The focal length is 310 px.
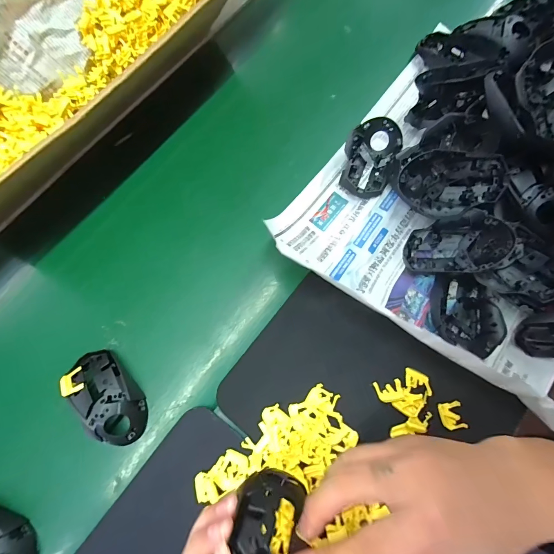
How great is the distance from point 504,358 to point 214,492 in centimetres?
37.4

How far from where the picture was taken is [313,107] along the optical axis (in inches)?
19.68

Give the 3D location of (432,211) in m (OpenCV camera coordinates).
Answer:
(0.181, -0.076, 0.365)

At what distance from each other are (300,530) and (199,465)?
188 mm

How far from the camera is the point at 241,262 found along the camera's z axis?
0.46 m

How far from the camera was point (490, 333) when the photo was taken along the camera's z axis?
14.45 inches

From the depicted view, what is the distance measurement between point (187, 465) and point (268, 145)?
1.441 feet

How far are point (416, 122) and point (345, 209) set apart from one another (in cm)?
16.0

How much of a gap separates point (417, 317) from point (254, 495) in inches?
10.70

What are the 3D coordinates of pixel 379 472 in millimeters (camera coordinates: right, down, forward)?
(62, 118, 190)

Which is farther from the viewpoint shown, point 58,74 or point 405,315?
point 58,74

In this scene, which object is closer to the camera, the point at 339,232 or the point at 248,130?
the point at 339,232

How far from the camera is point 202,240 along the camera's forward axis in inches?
18.18

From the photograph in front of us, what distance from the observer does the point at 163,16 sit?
0.46 metres

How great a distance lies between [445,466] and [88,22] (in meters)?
0.64

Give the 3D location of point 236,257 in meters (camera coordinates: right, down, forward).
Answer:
(-0.059, -0.029, 0.465)

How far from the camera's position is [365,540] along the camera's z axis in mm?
175

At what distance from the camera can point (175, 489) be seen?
0.35 m

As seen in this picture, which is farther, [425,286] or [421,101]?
[421,101]

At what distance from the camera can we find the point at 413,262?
41.0 cm

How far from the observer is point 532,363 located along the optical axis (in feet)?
1.26
